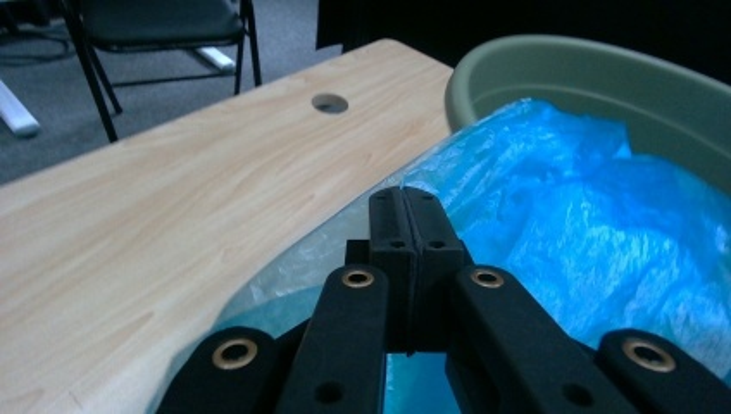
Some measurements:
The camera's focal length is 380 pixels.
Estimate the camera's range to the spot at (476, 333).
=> Approximately 6.3 centimeters.
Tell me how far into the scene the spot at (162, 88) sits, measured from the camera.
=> The camera is 149.2 centimeters from the spot at (162, 88).
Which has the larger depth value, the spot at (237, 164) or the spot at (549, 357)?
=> It would be the spot at (237, 164).
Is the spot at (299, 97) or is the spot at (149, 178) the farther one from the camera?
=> It would be the spot at (299, 97).
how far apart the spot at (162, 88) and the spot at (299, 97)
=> Estimated: 127.0 centimeters.
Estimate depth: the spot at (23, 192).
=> Looks like 33.0 centimeters.
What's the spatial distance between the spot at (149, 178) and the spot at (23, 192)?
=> Best guess: 10.0 centimeters.
